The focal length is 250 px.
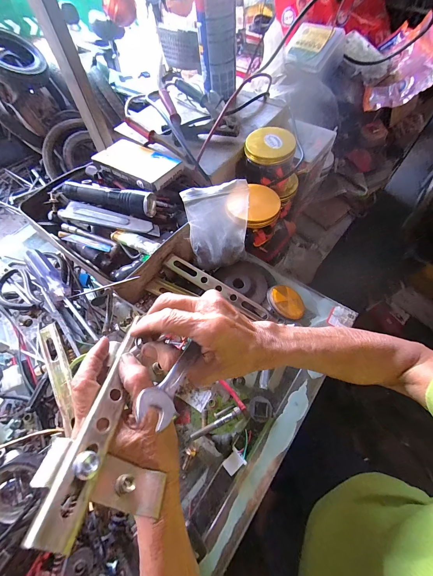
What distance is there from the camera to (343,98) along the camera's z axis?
63.1 centimetres

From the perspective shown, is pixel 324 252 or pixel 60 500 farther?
pixel 324 252

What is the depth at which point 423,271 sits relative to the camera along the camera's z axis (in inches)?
42.36

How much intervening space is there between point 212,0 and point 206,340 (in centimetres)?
52.1

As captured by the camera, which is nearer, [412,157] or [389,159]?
[389,159]

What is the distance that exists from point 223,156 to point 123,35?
2537 millimetres

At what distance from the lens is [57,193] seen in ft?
1.331

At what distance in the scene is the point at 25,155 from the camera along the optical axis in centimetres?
197.1

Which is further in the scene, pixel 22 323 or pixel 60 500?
pixel 22 323

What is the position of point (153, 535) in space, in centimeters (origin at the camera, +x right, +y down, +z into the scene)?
(-4.9, 19.5, 19.6)

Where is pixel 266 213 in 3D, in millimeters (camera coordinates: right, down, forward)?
(75, -113, 376)

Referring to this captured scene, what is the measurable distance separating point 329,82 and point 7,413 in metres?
0.919

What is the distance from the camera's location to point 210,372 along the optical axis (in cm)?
21.6

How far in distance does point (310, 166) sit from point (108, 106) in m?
2.040

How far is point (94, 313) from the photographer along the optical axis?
35.4 cm

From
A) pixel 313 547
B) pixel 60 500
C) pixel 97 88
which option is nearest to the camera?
pixel 60 500

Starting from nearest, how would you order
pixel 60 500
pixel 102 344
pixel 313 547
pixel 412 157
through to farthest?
pixel 60 500 < pixel 102 344 < pixel 313 547 < pixel 412 157

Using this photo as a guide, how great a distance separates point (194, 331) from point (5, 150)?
8.490 feet

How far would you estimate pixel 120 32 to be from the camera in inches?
79.03

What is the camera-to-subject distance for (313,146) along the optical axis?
47.8cm

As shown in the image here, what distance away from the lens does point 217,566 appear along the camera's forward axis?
9.41 inches

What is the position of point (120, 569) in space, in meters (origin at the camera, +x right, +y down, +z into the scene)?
(-0.089, 0.261, 0.231)

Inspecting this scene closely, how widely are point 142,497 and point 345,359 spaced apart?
23.3cm
